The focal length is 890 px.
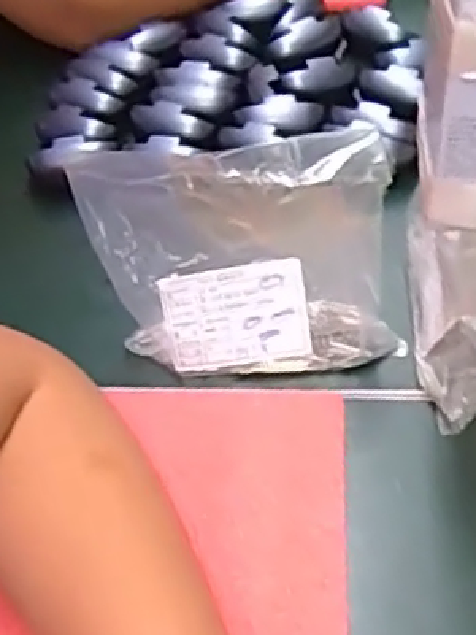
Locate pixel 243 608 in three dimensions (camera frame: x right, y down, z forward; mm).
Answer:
(2, 126, 377)

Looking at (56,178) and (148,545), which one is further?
(56,178)

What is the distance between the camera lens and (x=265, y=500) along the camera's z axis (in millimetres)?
405

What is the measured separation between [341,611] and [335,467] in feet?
0.223

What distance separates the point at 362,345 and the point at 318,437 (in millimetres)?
58

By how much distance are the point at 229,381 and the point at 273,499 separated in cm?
7.5

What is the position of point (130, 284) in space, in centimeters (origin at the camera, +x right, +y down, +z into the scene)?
(-5.4, -1.6, 44.7)

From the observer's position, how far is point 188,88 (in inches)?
22.01

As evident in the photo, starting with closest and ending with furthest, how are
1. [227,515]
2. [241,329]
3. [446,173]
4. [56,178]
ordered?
[446,173] → [227,515] → [241,329] → [56,178]

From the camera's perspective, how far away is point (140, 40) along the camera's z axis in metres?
0.590

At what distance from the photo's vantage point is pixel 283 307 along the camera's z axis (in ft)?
1.454

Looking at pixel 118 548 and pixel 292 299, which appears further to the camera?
pixel 292 299

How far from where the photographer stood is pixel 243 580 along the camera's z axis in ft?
1.262

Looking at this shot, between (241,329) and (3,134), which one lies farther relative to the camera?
(3,134)

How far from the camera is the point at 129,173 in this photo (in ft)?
1.349

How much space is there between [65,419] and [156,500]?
0.168ft

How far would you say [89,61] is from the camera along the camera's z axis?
0.579 metres

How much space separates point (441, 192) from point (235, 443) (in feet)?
0.529

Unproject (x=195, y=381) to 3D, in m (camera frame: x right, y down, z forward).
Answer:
(-0.022, 0.033, 0.458)

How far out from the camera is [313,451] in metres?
0.417

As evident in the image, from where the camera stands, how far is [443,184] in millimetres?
326

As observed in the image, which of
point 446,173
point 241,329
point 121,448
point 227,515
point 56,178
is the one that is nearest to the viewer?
point 446,173

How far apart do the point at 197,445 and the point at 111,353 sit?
3.13 inches
